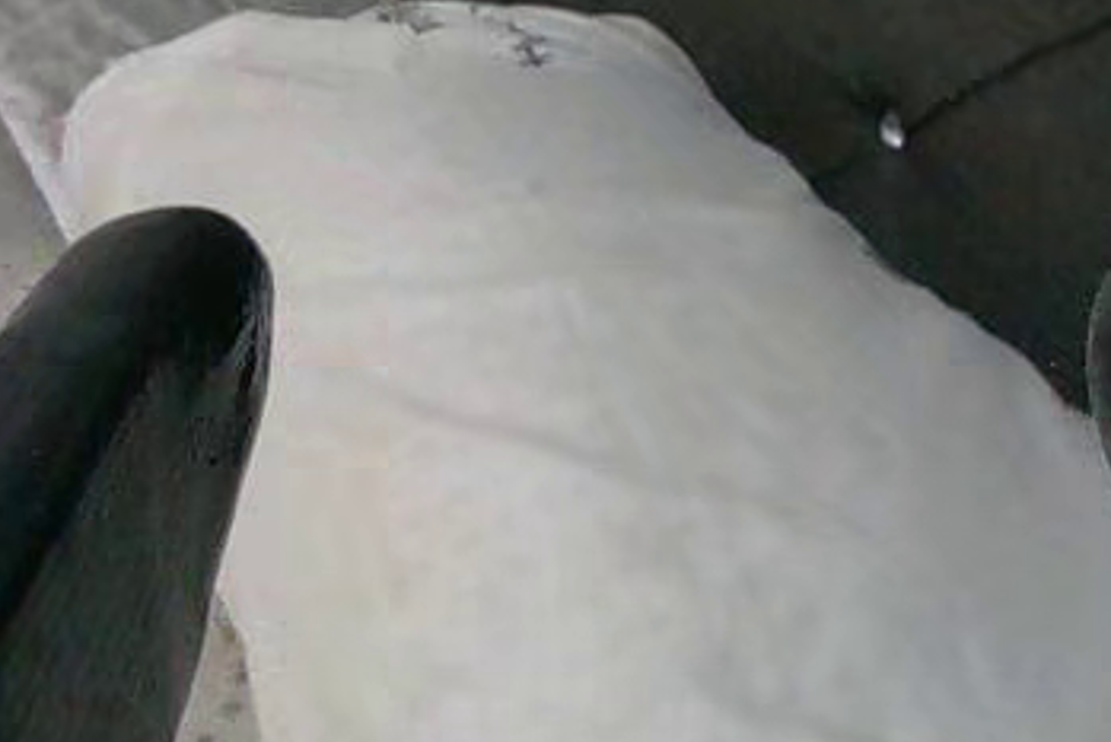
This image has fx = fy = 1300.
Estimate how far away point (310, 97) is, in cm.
58.6
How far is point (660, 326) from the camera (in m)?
0.44
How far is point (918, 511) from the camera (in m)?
0.39
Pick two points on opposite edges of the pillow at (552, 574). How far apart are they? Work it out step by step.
Actual span ≈ 28.6 cm
Edges: (253, 677), (1058, 402)
Apparent span = √((1058 - 253)² + (677 - 402)²) = 851 px
